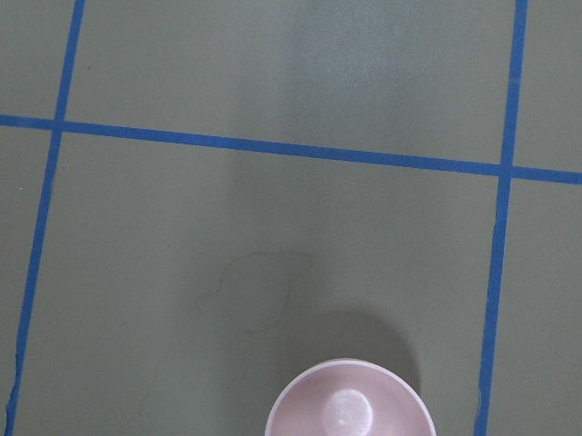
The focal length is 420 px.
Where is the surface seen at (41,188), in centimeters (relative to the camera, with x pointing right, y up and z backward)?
(-23.1, 2.6, -38.8)

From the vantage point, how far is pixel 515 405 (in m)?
0.343

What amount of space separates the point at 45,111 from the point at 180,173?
0.472 ft

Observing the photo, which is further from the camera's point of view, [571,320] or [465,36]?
[465,36]

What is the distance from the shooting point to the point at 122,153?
384 millimetres

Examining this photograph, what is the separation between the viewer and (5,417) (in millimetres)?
375

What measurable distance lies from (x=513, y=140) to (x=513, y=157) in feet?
0.049

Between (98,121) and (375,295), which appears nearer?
(375,295)

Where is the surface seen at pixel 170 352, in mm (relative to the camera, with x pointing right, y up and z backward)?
(-106, -120, -369)

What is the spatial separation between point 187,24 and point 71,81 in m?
0.122

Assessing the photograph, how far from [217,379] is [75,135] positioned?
25.7cm

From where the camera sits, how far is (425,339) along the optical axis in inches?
13.90

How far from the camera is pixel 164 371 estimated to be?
36.8cm

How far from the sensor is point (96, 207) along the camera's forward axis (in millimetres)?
383

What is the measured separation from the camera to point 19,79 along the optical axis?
0.397m

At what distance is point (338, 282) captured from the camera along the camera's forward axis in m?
0.362

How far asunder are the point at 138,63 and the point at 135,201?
129 mm

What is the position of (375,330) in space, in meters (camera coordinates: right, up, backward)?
(0.071, -0.097, -0.357)

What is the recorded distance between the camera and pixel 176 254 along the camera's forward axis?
1.228 ft

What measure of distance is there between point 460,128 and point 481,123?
0.060ft

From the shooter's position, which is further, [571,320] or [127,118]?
[127,118]
